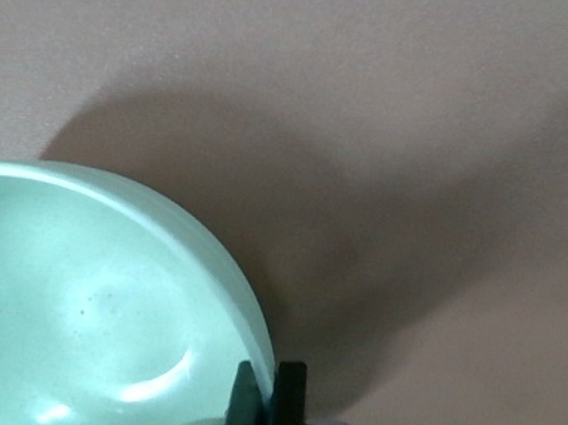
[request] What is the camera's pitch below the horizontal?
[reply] 69°.
